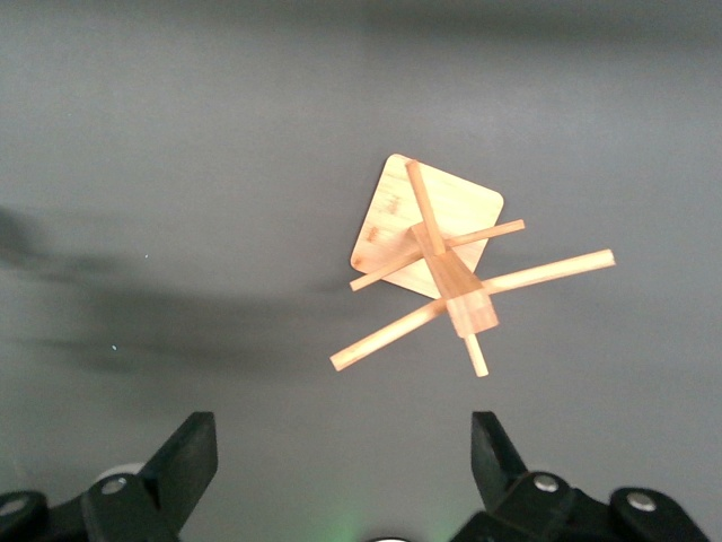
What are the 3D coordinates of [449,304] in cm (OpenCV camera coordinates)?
(5.1, 1.9, 25.9)

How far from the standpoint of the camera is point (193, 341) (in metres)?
0.636

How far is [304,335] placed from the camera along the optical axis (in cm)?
62.7

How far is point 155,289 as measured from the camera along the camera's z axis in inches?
24.44

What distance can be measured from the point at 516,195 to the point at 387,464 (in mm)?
439

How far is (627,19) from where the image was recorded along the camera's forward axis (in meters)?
0.523

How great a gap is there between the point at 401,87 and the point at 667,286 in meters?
0.448

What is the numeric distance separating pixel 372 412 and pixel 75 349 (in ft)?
1.490

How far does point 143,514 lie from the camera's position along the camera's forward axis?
0.090 m

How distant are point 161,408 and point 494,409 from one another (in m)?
0.501

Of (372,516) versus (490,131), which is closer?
(490,131)

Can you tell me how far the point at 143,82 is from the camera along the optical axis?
559 millimetres

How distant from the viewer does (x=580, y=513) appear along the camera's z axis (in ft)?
0.324

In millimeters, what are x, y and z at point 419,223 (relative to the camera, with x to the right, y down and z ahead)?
(72, -65, 569)

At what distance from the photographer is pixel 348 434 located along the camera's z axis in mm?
659

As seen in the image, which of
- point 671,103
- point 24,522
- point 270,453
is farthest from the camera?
point 270,453

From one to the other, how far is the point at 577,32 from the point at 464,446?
22.86 inches

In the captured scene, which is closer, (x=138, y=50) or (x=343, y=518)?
(x=138, y=50)

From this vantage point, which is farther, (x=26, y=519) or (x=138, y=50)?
(x=138, y=50)

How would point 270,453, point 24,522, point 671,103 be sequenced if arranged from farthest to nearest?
point 270,453, point 671,103, point 24,522

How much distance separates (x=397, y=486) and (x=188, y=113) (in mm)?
617

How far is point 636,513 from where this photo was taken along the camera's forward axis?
9.2cm

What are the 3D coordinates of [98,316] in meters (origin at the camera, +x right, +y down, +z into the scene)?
(-0.388, 0.064, 0.633)
